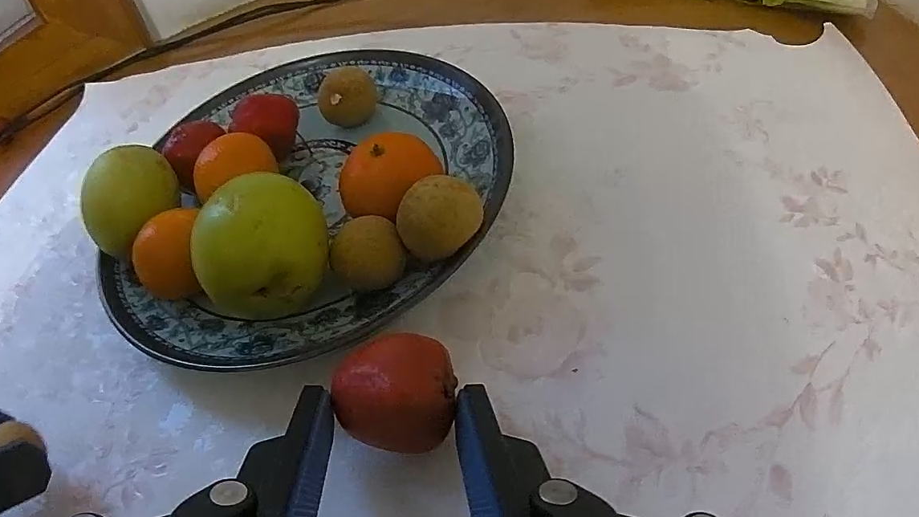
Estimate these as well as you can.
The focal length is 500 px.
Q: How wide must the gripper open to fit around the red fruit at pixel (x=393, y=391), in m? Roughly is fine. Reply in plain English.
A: To grasp the red fruit at pixel (x=393, y=391), the gripper must open about 0.03 m.
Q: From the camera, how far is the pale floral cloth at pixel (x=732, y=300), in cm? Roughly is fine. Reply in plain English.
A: The range from the camera to the pale floral cloth at pixel (x=732, y=300) is 13 cm.
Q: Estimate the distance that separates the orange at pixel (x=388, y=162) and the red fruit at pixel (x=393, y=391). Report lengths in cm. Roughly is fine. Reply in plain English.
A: The distance of the orange at pixel (x=388, y=162) from the red fruit at pixel (x=393, y=391) is about 8 cm.
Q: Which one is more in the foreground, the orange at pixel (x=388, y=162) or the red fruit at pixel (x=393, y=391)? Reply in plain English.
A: Checking the orange at pixel (x=388, y=162) against the red fruit at pixel (x=393, y=391), the one with less depth is the red fruit.
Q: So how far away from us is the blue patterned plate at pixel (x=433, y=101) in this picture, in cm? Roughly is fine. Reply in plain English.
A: The camera is separated from the blue patterned plate at pixel (x=433, y=101) by 21 cm.
